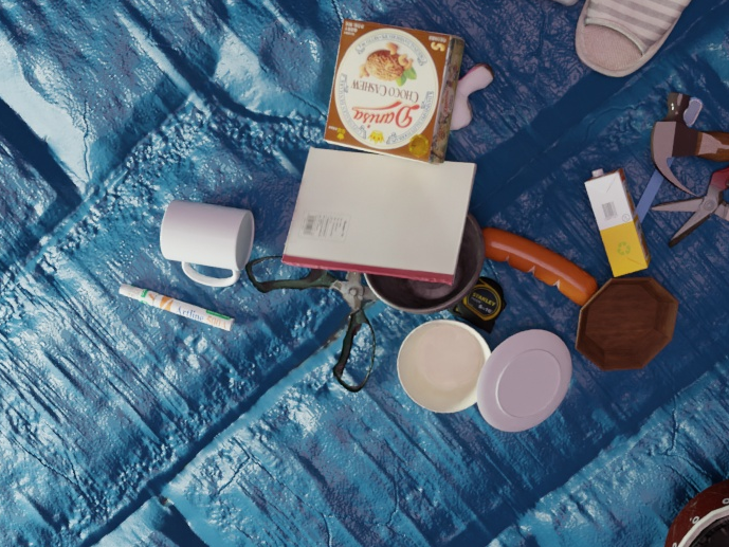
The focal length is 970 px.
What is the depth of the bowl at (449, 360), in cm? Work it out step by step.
Edges: (443, 319), (443, 413)
Actual size parallel to the image plane ≈ 11.5 cm
Apparent size = 413 - 319 = 94 px
Depth = focal length × actual size / apparent size = 970 × 11.5 / 94 = 118.7 cm
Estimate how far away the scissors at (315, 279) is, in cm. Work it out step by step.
Edges: (254, 259), (365, 386)
Actual size parallel to the image plane ≈ 20.8 cm
Apparent size = √((365 - 254)² + (386 - 259)²) = 169 px
Depth = focal length × actual size / apparent size = 970 × 20.8 / 169 = 119.4 cm
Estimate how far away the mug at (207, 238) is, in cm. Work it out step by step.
Edges: (159, 242), (253, 242)
Actual size parallel to the image plane ≈ 11.4 cm
Apparent size = 253 - 159 = 94 px
Depth = focal length × actual size / apparent size = 970 × 11.4 / 94 = 117.6 cm
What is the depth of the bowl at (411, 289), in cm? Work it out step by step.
Edges: (375, 295), (482, 231)
Actual size parallel to the image plane ≈ 14.8 cm
Apparent size = √((482 - 375)² + (295 - 231)²) = 125 px
Depth = focal length × actual size / apparent size = 970 × 14.8 / 125 = 114.8 cm
